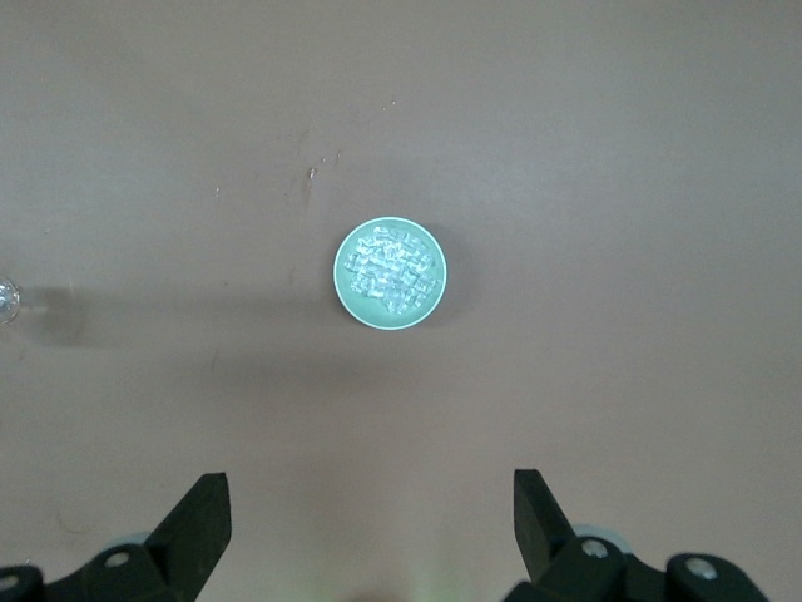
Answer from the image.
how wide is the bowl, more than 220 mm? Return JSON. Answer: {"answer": false}
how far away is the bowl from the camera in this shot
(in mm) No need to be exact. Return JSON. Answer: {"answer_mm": 611}
